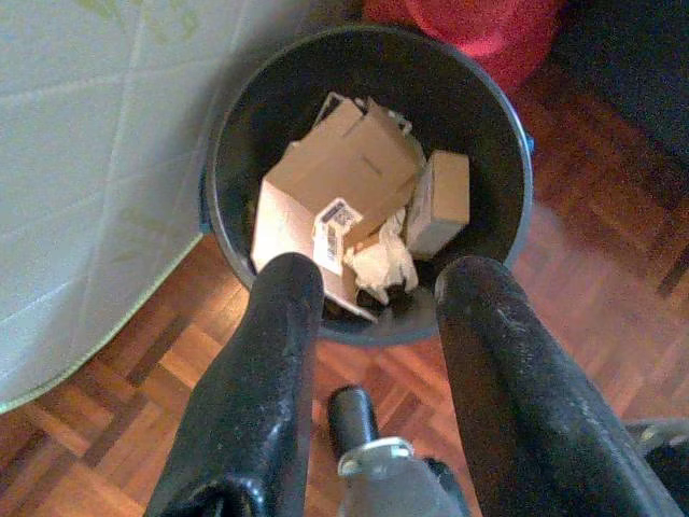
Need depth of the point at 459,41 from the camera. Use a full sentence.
The camera sees the point at 459,41 at a depth of 37.4 cm.

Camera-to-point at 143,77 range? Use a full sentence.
The photo places the point at 143,77 at a depth of 26.4 cm.

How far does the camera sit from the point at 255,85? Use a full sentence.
From the viewpoint of this photo, the point at 255,85 is 36.5 cm away.

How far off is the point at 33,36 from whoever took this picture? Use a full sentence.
The depth of the point at 33,36 is 19.0 cm.

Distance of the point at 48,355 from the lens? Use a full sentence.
The distance from the camera to the point at 48,355 is 40.2 cm.

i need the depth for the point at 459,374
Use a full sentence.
Along the camera's viewing axis, the point at 459,374 is 9.0 cm out.

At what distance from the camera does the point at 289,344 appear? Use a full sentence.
The point at 289,344 appears at a camera distance of 6.8 cm.

